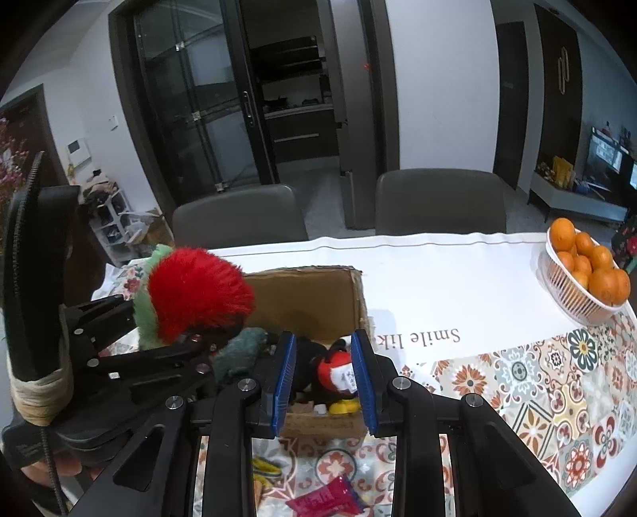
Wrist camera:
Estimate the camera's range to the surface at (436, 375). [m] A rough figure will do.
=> 0.29 m
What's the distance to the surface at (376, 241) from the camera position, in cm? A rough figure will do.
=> 51 cm
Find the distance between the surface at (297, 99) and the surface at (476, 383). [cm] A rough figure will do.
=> 354 cm
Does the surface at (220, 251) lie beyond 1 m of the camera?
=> no
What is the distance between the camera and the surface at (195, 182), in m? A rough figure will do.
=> 1.42 m
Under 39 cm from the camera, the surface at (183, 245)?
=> no
